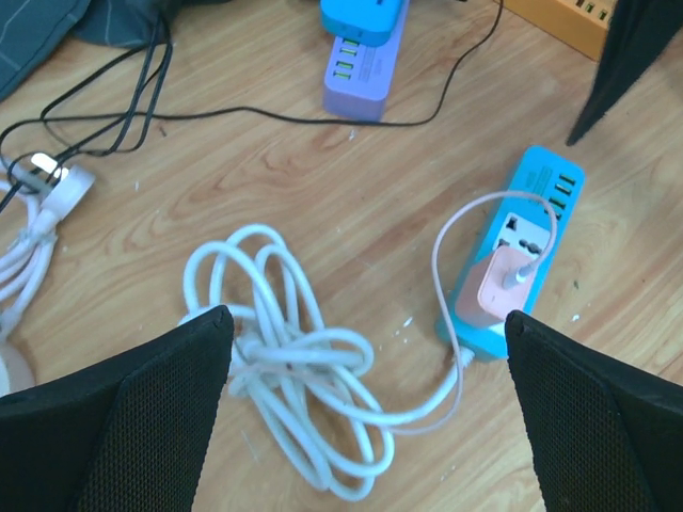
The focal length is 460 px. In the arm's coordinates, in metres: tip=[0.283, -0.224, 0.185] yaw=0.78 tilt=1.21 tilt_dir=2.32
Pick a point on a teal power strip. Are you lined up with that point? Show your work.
Teal power strip: pixel (548, 176)
Going straight down, the gripper lands at: (351, 359)
Offset right in the picture ≈ 0.141 m
Offset up in the picture ≈ 0.139 m
Picture right, in the arm's axes = (cos(yaw), sin(yaw)) = (cos(0.78), sin(0.78)) = (0.711, 0.703)
Picture up, in the arm's axes = (-sin(yaw), cos(yaw)) = (-0.703, 0.711)
Move = offset right × picture right + offset up × picture up = 0.141 × (0.711, 0.703) + 0.139 × (-0.703, 0.711) = (0.003, 0.198) m
New position = tip + move = (0.283, -0.224) + (0.003, 0.198) = (0.286, -0.026) m
Distance to move = √(0.003² + 0.198²) = 0.198 m
Lined up (within 0.02 m)? 0.198 ≥ 0.02, so no
